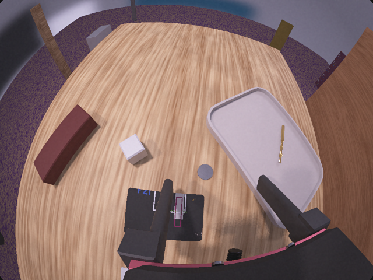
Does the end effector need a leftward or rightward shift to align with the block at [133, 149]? Left.
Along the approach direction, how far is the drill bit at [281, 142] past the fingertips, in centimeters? 6.1cm.
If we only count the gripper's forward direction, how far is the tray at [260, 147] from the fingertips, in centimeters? 5.7cm.
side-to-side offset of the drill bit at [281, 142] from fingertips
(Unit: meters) Right 0.113m.
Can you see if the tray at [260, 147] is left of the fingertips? No.
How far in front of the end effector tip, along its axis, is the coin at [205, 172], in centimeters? 3.3cm.
